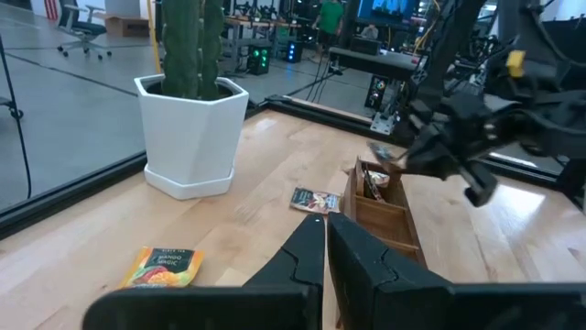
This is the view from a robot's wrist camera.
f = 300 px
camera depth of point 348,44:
47.9 in
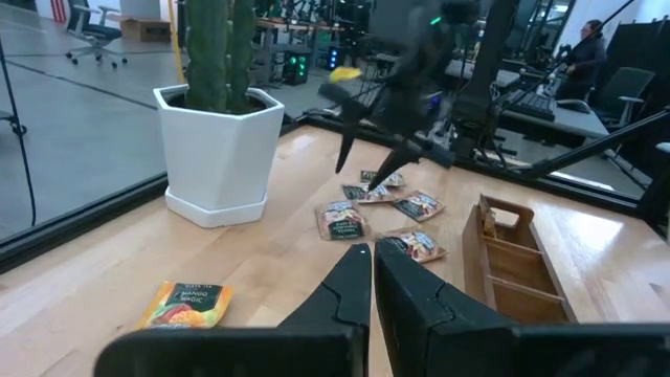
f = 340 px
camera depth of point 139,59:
171.9 in
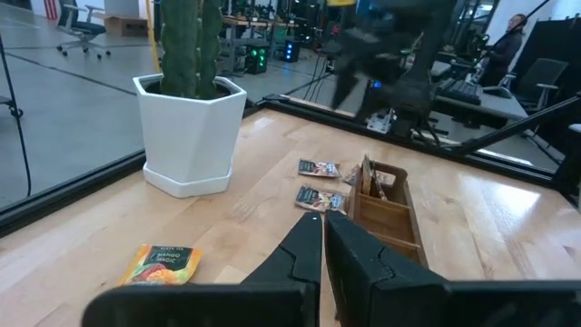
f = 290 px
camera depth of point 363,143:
27.3 in
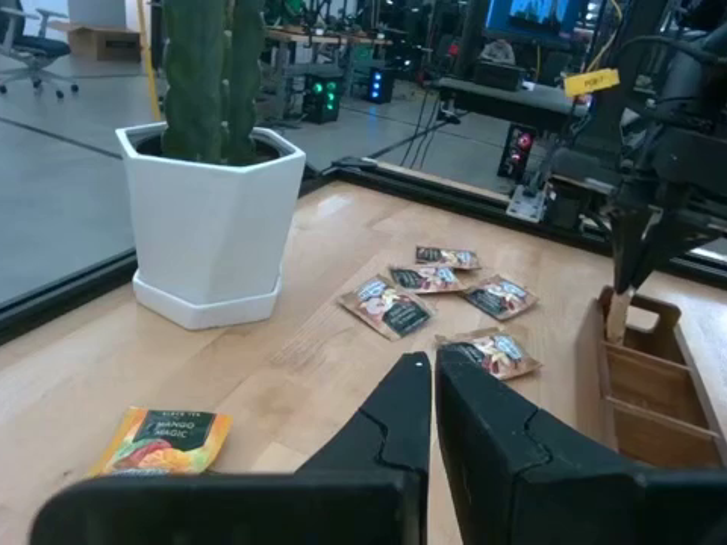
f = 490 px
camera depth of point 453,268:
22.7 in
